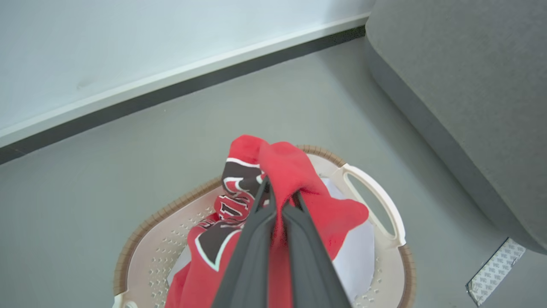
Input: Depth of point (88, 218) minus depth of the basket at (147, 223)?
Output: In this image, point (88, 218) is behind the basket at (147, 223) by roughly 13.1 cm.
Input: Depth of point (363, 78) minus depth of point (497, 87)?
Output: In this image, point (363, 78) is behind point (497, 87) by roughly 26.1 cm.
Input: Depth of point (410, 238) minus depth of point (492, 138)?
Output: In this image, point (410, 238) is behind point (492, 138) by roughly 8.9 cm.
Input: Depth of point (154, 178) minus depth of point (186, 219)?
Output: In this image, point (154, 178) is behind point (186, 219) by roughly 13.4 cm.
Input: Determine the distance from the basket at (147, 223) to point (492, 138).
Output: A string stretched from the basket at (147, 223) to point (492, 138) would measure 48.8 cm.
